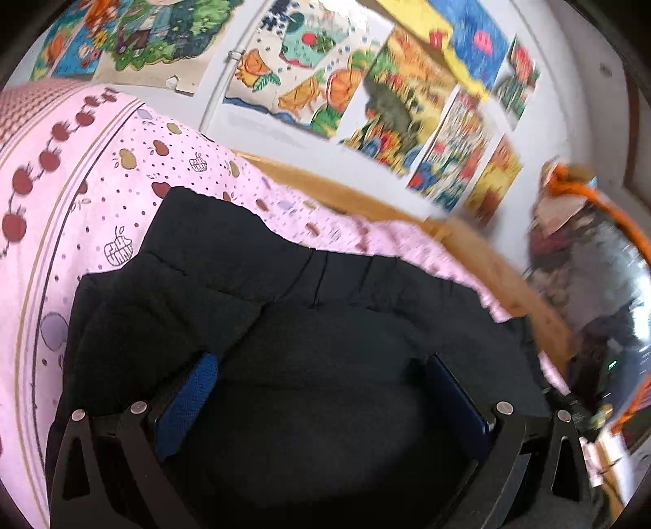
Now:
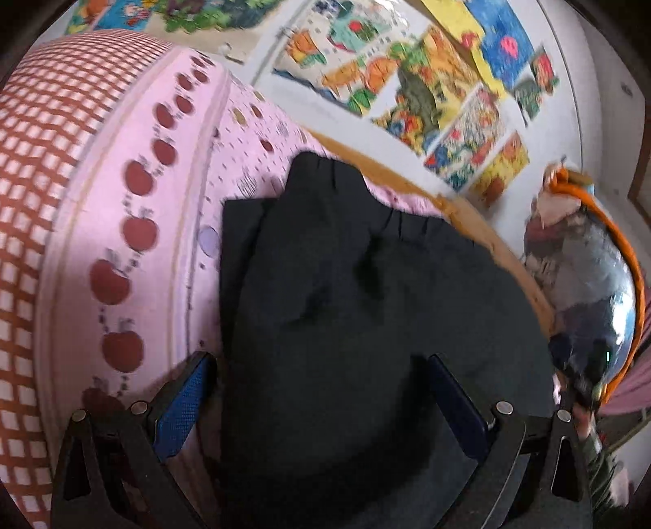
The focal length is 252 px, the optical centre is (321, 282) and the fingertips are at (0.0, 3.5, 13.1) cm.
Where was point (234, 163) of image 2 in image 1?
[103, 223]
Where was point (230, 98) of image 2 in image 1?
[120, 138]
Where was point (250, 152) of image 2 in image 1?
[131, 204]
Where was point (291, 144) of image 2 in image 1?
[210, 181]
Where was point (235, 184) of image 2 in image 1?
[101, 251]
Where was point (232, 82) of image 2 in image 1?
[133, 118]
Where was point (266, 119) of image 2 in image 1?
[174, 155]
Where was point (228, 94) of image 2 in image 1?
[120, 133]
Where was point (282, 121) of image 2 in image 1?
[202, 153]
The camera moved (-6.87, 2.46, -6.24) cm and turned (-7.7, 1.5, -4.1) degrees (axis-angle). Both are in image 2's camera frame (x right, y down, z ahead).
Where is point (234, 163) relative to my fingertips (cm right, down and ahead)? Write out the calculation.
Same point in image 1: (103, 223)
Lens distortion: too large to triangulate
Depth ~ 15.3 cm
Right of the camera ~ -6.1 cm
Down from the camera ~ -8.3 cm
Offset = (right, down, depth) - fingertips = (-6.1, -8.3, 15.3) - (0.0, 3.5, 13.1) = (-6.1, -11.8, 2.2) cm
Would the fingertips close on that exact spot? no
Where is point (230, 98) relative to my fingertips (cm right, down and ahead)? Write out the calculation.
Same point in image 1: (120, 138)
Lens distortion: too large to triangulate
Depth ~ 16.5 cm
Right of the camera ~ -8.0 cm
Down from the camera ~ -16.1 cm
Offset = (right, down, depth) - fingertips = (-8.0, -16.1, 16.5) - (0.0, 3.5, 13.1) = (-8.0, -19.6, 3.4) cm
Would the fingertips close on that exact spot? no
